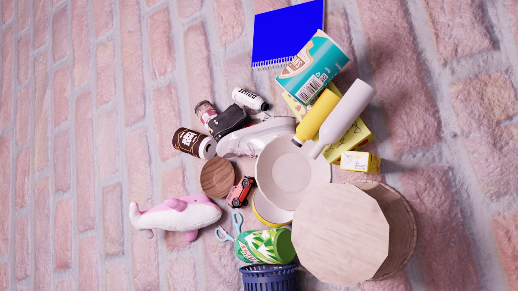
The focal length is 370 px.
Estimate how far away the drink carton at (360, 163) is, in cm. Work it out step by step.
Opposite edges: (340, 159), (380, 164)
Physical size parallel to the image plane ≈ 8.7 cm
Size in pixels = √((380 - 340)² + (164 - 159)²) = 40 px
Distance = focal length · physical size / size in pixels = 370 · 8.7 / 40 = 80.5 cm
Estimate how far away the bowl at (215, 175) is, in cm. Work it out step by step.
Opposite edges: (217, 156), (217, 198)
Physical size parallel to the image plane ≈ 12.1 cm
Size in pixels = 198 - 156 = 42 px
Distance = focal length · physical size / size in pixels = 370 · 12.1 / 42 = 106.6 cm
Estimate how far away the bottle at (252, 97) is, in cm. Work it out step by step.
Opposite edges: (232, 91), (268, 108)
Physical size parallel to the image plane ≈ 11.2 cm
Size in pixels = √((268 - 232)² + (108 - 91)²) = 40 px
Distance = focal length · physical size / size in pixels = 370 · 11.2 / 40 = 103.6 cm
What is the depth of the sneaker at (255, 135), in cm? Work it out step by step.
Opposite edges: (217, 155), (296, 125)
Physical size parallel to the image plane ≈ 22.0 cm
Size in pixels = √((296 - 217)² + (155 - 125)²) = 85 px
Distance = focal length · physical size / size in pixels = 370 · 22.0 / 85 = 95.8 cm
